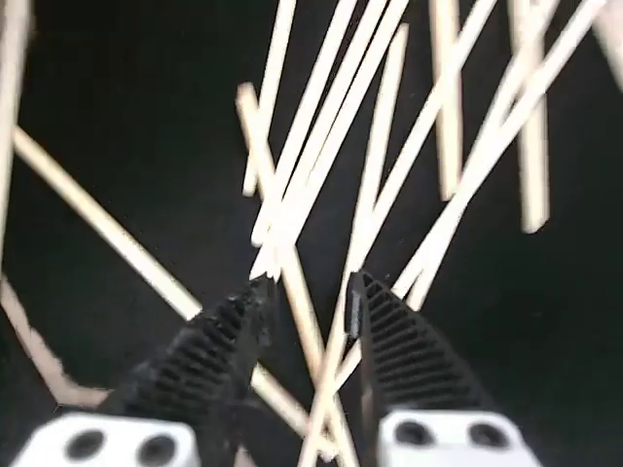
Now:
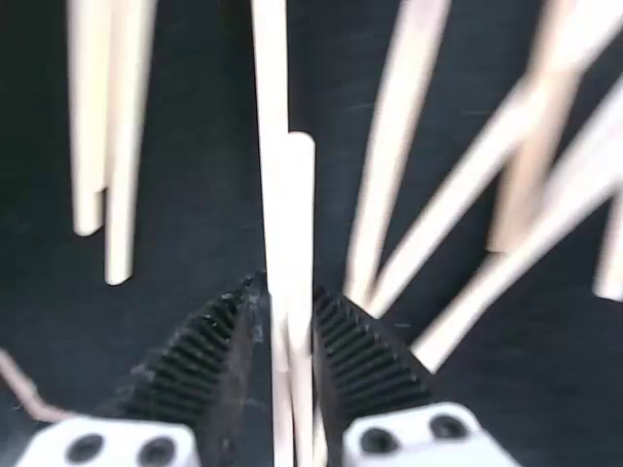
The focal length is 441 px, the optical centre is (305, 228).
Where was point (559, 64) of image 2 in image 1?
[452, 47]
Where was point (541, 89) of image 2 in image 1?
[444, 66]
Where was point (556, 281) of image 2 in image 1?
[491, 217]
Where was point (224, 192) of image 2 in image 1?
[221, 170]
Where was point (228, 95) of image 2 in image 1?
[219, 93]
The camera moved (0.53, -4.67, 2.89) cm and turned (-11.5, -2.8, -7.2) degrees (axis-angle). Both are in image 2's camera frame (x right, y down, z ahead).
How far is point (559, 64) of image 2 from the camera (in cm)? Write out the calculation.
Match in image 1: (452, 47)
Lens distortion: small
Corrected for the turn = (452, 47) rotated by (11.5, 2.8, 7.2) degrees = (525, -47)
Shift in y = -47 - 64 = -111 px
Pixels from centre = -47 - 228 = -275 px
Depth = (focal length · move down - pixels from centre · move ahead) / shift = (441 · (-4.67) - (-275) · 2.89) / (-111) = (-2059.47 - (-794.75)) / (-111) = -1264.72 / (-111) = 11.4 cm
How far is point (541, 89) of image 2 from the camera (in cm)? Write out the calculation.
Match in image 1: (444, 66)
Lens distortion: small
Corrected for the turn = (444, 66) rotated by (11.5, 2.8, 7.2) degrees = (511, -25)
Shift in y = -25 - 89 = -114 px
Pixels from centre = -25 - 228 = -253 px
Depth = (focal length · move down - pixels from centre · move ahead) / shift = (441 · (-4.67) - (-253) · 2.89) / (-114) = (-2059.47 - (-731.17)) / (-114) = -1328.3 / (-114) = 11.7 cm
